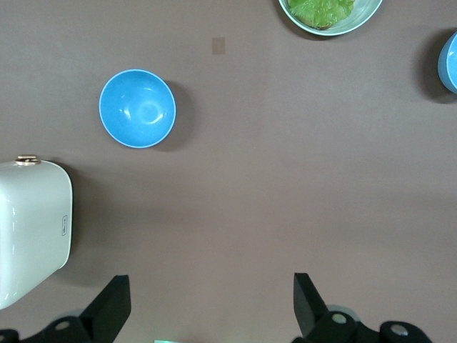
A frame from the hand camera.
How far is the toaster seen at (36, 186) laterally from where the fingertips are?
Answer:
left by 31.7 centimeters
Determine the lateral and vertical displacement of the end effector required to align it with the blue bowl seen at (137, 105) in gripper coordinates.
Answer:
left by 16.7 centimeters / up by 16.1 centimeters
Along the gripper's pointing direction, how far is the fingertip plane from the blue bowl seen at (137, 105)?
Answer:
37.4 centimeters
